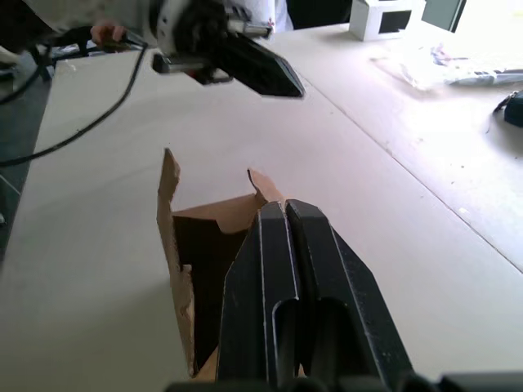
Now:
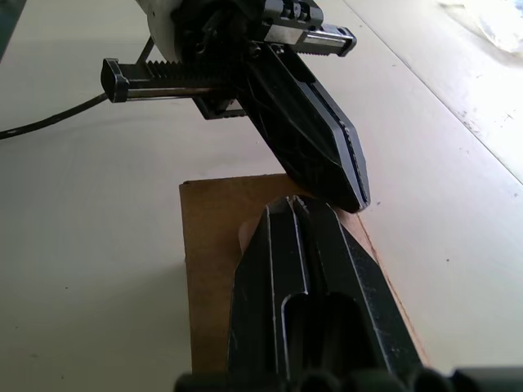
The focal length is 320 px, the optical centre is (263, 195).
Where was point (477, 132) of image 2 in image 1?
[396, 155]
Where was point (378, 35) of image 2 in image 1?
[321, 91]
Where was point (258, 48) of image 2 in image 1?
moved
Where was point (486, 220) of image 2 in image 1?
[398, 218]
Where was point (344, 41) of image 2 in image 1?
moved
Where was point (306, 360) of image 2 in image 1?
on the gripper
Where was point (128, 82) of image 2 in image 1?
moved
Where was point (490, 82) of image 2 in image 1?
[409, 115]
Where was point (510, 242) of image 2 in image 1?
[415, 231]
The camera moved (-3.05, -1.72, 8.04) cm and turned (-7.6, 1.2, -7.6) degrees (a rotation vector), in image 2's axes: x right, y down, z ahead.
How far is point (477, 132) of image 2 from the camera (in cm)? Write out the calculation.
Same point in image 1: (396, 155)
Lens distortion: small
Corrected for the turn = (396, 155) rotated by (7.6, -1.2, 7.6) degrees = (398, 130)
Disparity in x = 398 - 477 = -79 px
Pixels from centre = 398 - 263 = 135 px
Depth = (focal length * move right - pixels from centre * move ahead) / disparity = (320 * (-3.05) - 135 * 8.04) / (-79) = (-976 - 1085.4) / (-79) = -2061.4 / (-79) = 26.1 cm
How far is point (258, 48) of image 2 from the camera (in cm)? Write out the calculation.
Same point in image 1: it moved, so can't triangulate
Depth by eye ~ 12.4 cm
